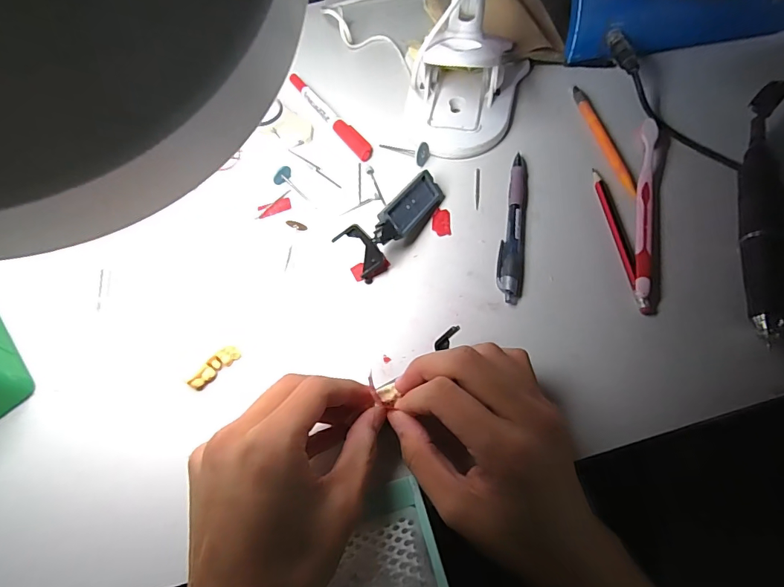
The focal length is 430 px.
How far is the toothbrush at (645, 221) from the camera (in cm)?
34.1
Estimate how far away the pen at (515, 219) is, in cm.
34.3
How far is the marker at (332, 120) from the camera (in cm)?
41.4
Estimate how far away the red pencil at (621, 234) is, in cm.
33.2
